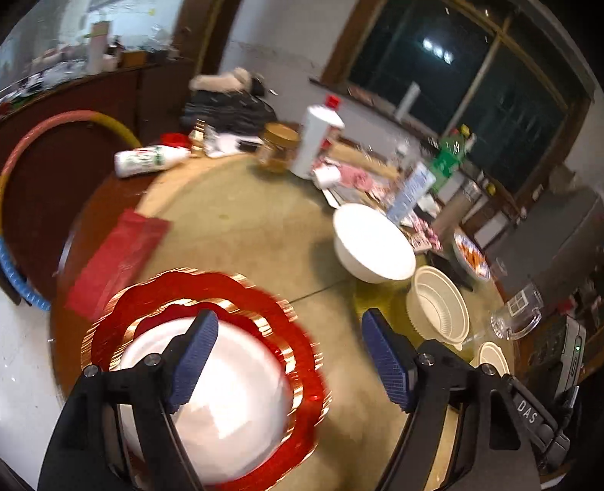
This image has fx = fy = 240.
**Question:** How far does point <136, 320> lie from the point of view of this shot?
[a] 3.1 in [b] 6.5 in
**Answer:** [b]

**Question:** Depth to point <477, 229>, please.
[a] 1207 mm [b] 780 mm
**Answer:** [a]

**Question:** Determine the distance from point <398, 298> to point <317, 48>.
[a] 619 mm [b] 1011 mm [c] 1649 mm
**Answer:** [c]

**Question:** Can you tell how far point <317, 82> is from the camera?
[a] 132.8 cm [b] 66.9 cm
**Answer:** [a]

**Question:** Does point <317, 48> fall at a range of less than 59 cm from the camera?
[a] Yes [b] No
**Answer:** [b]

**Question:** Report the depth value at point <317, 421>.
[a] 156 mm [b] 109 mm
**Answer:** [a]

